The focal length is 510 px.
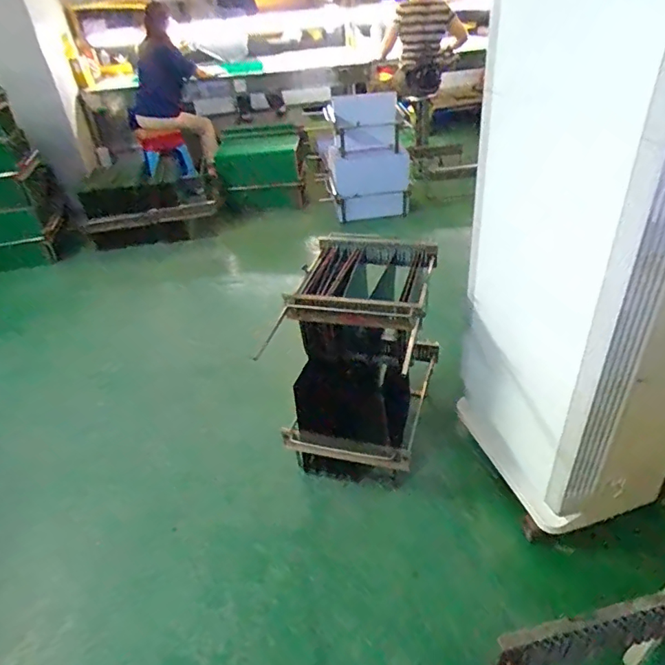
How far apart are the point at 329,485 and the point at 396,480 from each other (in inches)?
9.55

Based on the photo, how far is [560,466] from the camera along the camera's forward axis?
132.6 centimetres

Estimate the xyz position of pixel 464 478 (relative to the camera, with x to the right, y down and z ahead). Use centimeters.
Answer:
(47.5, 52.7, 178.8)

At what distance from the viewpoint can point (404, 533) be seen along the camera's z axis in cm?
166.7

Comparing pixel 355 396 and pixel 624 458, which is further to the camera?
pixel 355 396

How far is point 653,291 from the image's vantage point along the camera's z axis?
0.992 meters

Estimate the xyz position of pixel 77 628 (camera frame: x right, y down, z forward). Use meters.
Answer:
(-0.695, 0.808, 1.379)

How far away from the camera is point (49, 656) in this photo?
1.335 m

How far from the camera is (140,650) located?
1355 mm

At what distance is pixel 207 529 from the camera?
59.71 inches

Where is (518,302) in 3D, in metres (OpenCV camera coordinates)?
(0.571, -0.090, 1.543)

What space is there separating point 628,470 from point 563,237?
0.690 meters

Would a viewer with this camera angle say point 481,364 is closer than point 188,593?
No

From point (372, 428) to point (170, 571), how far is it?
0.741m

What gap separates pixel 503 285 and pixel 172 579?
1.311 metres

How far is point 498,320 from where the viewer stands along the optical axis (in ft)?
5.236

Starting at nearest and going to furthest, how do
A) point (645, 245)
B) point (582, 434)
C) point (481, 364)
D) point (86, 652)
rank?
point (645, 245)
point (582, 434)
point (86, 652)
point (481, 364)

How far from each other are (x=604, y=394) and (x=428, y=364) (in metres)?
0.772

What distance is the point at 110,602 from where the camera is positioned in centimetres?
141.8

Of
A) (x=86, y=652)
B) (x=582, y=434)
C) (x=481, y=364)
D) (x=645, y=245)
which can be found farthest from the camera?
(x=481, y=364)

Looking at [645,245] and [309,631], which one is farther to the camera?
[309,631]

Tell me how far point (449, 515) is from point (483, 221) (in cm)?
96.2

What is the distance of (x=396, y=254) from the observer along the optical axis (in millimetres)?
1738
